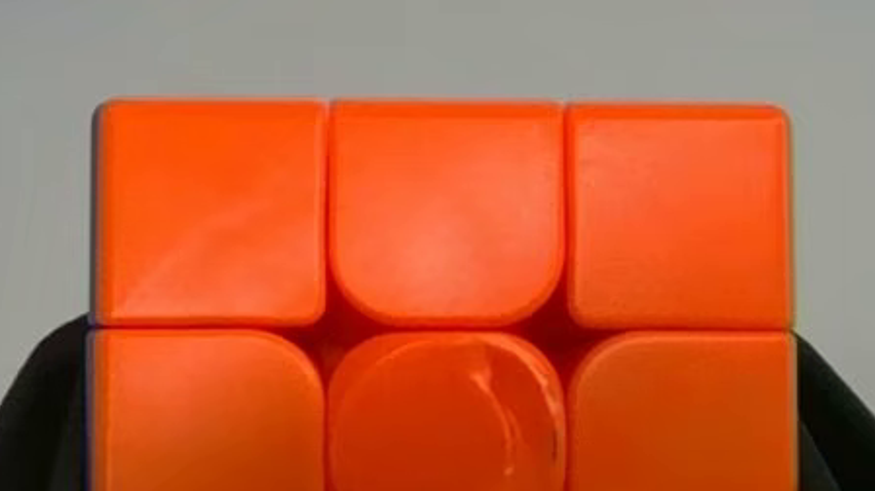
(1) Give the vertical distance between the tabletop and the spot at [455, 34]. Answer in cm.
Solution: 0 cm
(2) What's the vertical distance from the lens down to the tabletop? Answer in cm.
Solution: 23 cm
